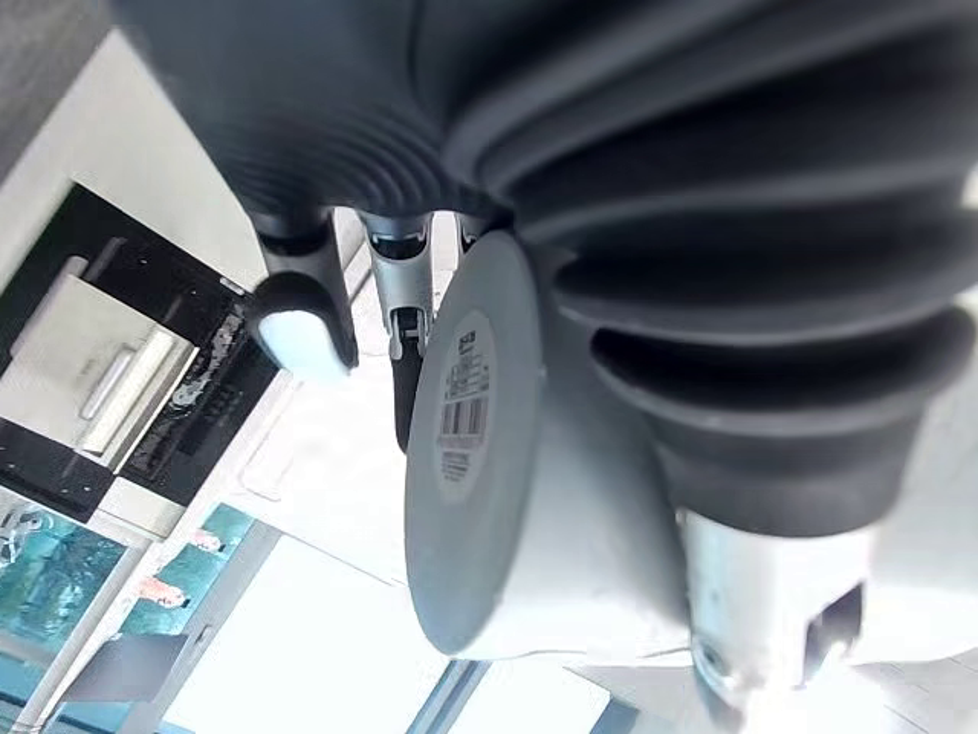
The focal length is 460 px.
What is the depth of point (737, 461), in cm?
6.1
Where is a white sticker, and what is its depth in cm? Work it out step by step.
Pixel: (463, 416)
Opposite edges: (454, 501), (476, 311)
Size in the image = sqrt((476 - 454)^2 + (501 - 311)^2) = 191 px
Physical size: about 4.0 cm
Depth = focal length * physical size / size in the image = 460 * 4.0 / 191 = 9.6 cm
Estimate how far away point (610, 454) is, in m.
0.076
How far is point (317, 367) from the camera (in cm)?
12.7
